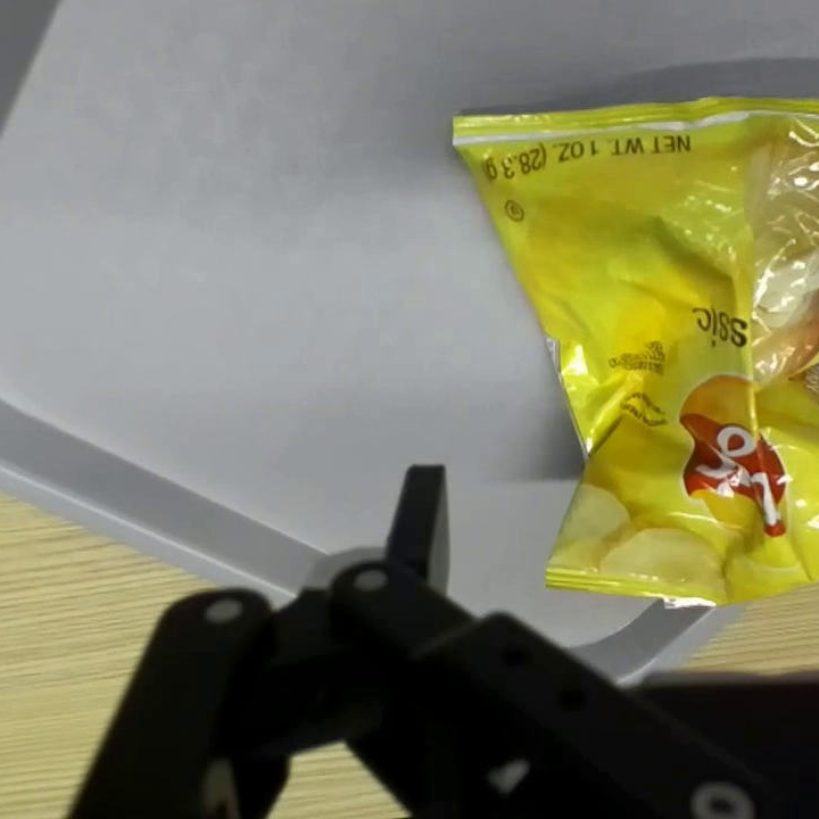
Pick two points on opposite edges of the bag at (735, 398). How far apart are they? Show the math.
Actual size ≈ 15.0 cm
Edges: (714, 97), (750, 600)
Size in the image = √((750 - 714)² + (600 - 97)²) = 504 px
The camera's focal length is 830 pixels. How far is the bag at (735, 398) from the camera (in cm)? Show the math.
Depth = focal length · actual size / size in the image = 830 · 15.0 / 504 = 24.7 cm
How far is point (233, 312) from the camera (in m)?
0.259
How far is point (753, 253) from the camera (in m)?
0.217
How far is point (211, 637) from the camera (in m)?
0.103
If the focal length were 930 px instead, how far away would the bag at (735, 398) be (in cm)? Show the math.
Depth = focal length · actual size / size in the image = 930 · 15.0 / 504 = 27.7 cm
